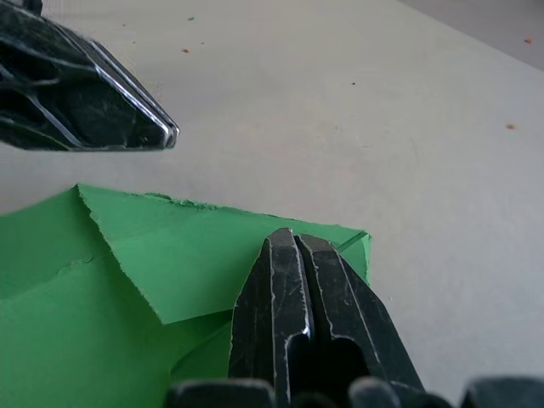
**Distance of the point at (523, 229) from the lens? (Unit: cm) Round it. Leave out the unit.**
12

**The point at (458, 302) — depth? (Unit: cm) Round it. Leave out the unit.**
10

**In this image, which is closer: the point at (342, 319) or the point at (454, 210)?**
point at (342, 319)

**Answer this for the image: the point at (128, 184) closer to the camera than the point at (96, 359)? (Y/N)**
N

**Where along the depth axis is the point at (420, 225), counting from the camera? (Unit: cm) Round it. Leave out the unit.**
12

